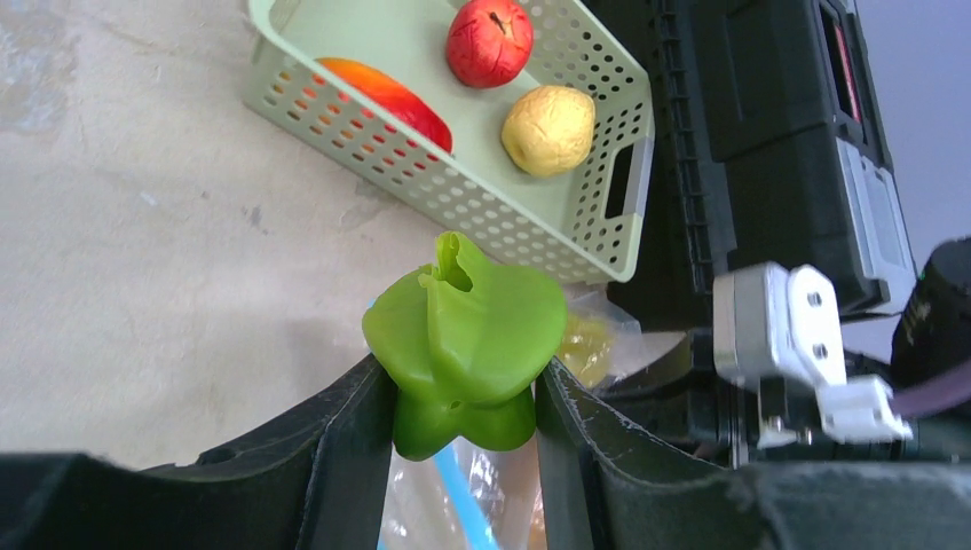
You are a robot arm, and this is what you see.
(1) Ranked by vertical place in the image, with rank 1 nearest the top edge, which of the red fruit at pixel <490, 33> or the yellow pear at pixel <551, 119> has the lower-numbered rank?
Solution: the red fruit
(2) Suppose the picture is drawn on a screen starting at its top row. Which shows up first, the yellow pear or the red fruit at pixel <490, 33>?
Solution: the red fruit
